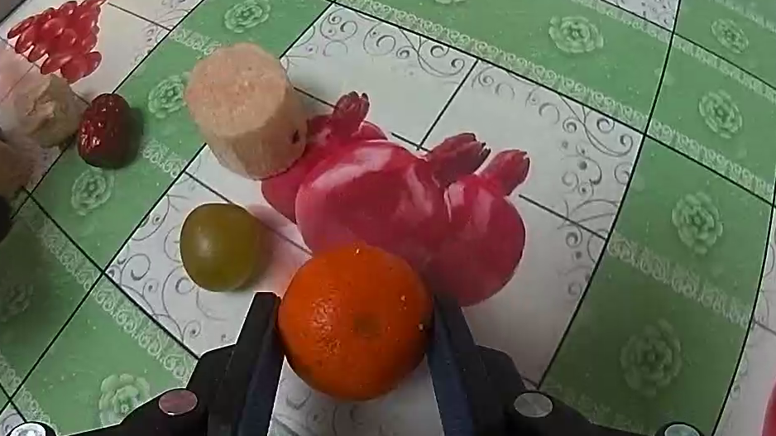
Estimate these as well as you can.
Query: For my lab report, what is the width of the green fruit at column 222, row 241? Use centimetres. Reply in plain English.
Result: That'd be about 2.5 centimetres.
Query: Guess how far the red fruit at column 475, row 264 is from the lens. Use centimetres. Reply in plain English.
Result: About 14.3 centimetres from the camera.
